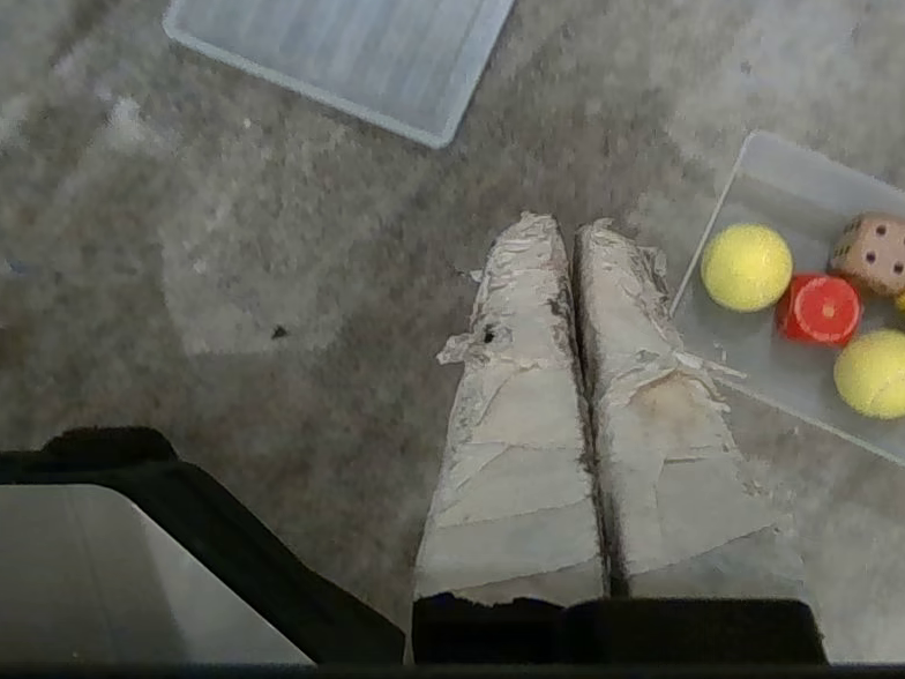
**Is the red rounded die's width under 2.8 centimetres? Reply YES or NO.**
NO

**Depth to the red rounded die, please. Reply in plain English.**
The camera is 54.1 centimetres from the red rounded die.

